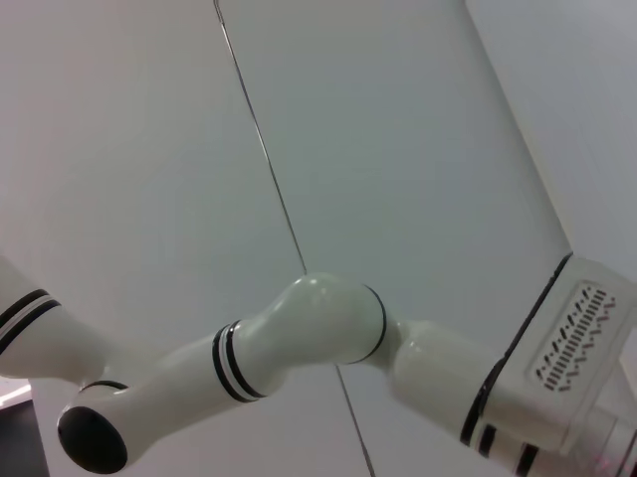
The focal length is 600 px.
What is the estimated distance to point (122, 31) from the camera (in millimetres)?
909

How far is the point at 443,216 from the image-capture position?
2.897 ft

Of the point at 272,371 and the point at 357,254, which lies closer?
the point at 272,371

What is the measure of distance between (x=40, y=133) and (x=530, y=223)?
72.1cm

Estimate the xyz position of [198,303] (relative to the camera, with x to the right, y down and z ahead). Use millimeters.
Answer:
(-175, 88, 832)

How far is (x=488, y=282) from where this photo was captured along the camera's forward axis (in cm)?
87.1

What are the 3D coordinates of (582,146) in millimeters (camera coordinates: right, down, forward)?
(337, -123, 797)

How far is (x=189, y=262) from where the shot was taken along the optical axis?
84.3cm

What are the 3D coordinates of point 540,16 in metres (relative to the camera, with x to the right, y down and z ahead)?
(0.287, -0.298, 0.809)

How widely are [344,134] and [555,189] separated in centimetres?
31.4

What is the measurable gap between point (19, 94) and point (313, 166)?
435 mm

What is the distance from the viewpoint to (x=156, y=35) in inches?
35.94

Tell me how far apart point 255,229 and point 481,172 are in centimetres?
34.5

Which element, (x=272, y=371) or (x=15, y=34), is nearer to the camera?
(x=272, y=371)

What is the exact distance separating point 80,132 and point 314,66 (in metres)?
0.355

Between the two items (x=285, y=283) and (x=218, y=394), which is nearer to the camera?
(x=218, y=394)

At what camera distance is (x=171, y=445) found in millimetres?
785

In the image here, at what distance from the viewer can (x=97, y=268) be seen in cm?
83.4

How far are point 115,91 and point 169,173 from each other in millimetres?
148

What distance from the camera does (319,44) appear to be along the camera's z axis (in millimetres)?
924

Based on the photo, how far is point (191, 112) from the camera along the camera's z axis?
89.0 centimetres
